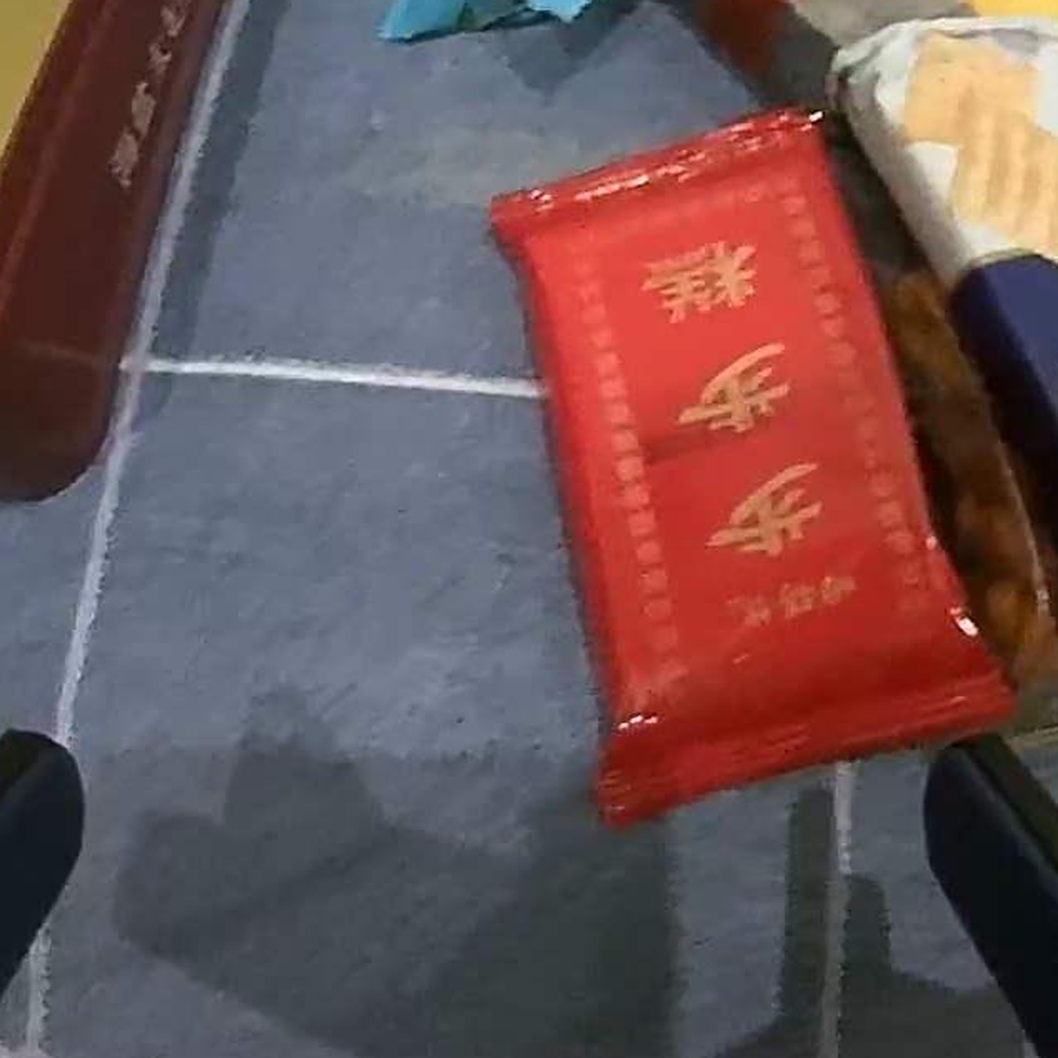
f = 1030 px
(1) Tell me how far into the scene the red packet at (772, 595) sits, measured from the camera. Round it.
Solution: Approx. 6 inches
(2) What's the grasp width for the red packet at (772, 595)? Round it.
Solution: Approx. 2 inches
